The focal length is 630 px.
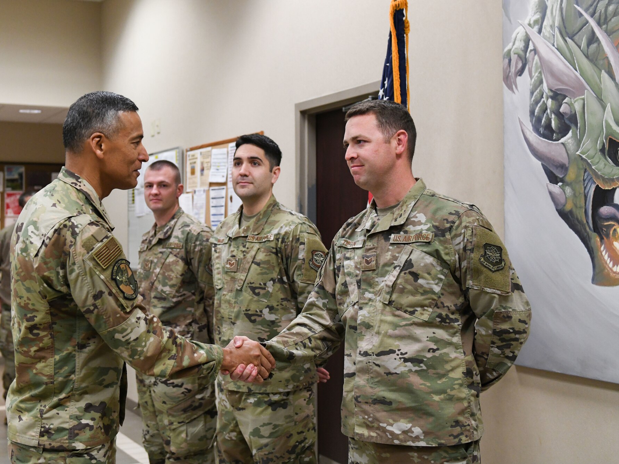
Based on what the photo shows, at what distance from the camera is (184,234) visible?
133 inches

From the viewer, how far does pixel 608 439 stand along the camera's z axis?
2071 mm

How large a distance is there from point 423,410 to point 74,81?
6.10 m

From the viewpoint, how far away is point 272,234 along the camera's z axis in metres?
2.79

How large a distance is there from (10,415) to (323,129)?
7.79ft

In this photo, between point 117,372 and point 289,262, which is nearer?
point 117,372

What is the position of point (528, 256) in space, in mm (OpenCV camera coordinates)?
(801, 91, 2311)

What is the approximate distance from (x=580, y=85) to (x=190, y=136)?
3458 mm

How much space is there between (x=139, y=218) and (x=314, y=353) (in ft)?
13.1

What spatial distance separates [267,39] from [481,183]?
2.05 metres

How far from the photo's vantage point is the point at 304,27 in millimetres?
3692

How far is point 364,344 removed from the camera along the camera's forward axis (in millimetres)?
1910

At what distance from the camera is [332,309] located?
2.17 metres

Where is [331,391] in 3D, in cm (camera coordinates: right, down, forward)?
(13, 90, 357)

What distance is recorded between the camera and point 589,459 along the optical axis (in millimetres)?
2132

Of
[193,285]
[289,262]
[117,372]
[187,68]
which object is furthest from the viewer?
[187,68]

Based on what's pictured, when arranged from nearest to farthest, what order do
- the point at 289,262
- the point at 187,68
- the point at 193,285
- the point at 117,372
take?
1. the point at 117,372
2. the point at 289,262
3. the point at 193,285
4. the point at 187,68

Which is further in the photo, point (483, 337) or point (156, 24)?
point (156, 24)

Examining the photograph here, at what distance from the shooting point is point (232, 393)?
8.68 feet

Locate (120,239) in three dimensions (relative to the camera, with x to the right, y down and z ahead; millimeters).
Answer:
(-1877, 73, 6295)

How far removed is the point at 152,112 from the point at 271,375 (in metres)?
3.87

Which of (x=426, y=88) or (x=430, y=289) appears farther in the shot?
(x=426, y=88)

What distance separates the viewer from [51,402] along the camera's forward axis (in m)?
1.71
